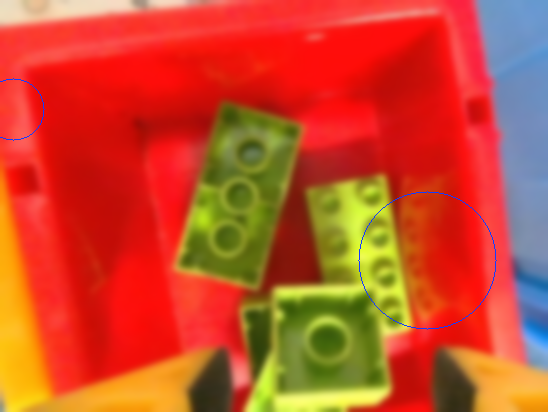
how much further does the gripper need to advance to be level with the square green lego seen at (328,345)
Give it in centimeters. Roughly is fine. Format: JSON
{"estimate_cm": 3}
